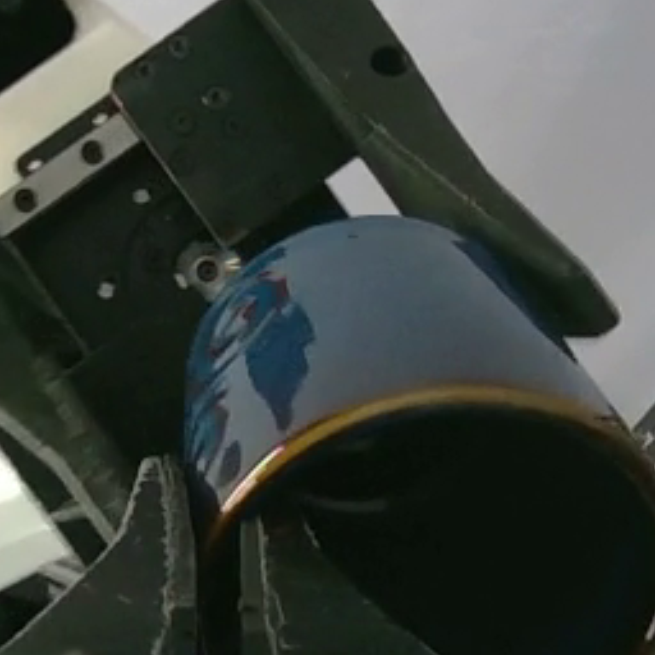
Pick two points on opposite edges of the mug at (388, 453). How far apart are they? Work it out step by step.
Real size ≈ 5.3 cm
Edges: (188, 475), (626, 428)
Apparent size = √((626 − 188)² + (475 − 428)²) = 441 px
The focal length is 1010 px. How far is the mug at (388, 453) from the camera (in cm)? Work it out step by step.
Depth = focal length × real size ÷ apparent size = 1010 × 5.3 ÷ 441 = 12.1 cm
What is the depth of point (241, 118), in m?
0.234
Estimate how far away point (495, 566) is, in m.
0.152
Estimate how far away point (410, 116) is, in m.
0.201
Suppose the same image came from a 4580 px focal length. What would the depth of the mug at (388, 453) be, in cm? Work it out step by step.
Depth = focal length × real size ÷ apparent size = 4580 × 5.3 ÷ 441 = 55.0 cm
